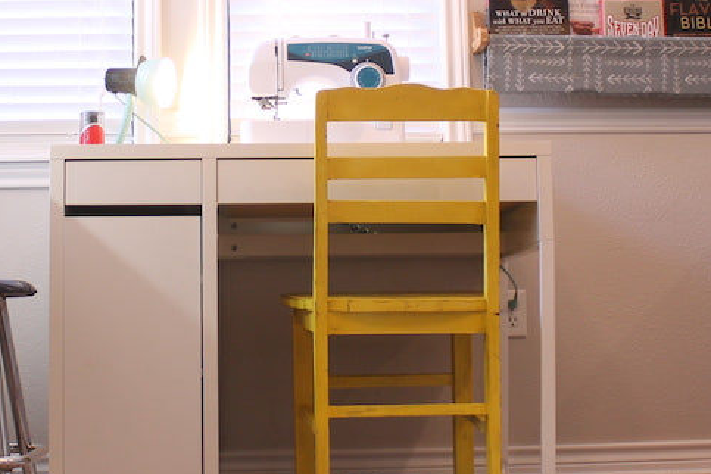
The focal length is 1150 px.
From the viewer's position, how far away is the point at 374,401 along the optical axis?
126 inches

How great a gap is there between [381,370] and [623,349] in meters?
0.69

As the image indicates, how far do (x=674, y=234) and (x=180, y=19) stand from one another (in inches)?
61.0

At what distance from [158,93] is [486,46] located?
3.14 feet

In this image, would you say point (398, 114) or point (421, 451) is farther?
point (421, 451)

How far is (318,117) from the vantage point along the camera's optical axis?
251 cm

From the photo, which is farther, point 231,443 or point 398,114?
point 231,443

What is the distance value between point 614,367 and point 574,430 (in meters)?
0.21

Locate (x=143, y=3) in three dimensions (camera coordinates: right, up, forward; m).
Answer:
(-0.61, 0.67, 3.27)

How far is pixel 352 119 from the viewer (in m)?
2.51

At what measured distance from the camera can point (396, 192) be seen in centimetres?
275

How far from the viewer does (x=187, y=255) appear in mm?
2666

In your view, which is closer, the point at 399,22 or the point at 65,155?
the point at 65,155

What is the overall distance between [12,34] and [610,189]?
179 centimetres

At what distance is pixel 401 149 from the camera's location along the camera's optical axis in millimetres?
2707

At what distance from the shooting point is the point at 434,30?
3.39 metres

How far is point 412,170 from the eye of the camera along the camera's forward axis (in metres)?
2.53

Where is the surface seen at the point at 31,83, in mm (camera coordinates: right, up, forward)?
(-942, 448, 3275)

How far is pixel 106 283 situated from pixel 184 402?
33 centimetres

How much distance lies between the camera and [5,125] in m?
3.22

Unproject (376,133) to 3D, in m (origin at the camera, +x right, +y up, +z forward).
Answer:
(0.05, 0.27, 2.97)
